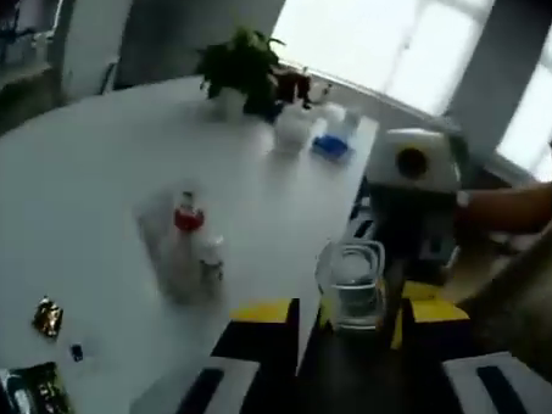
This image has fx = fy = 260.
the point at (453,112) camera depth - 5 feet
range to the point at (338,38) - 6 feet
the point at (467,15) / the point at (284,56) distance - 6 feet
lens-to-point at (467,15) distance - 4 feet
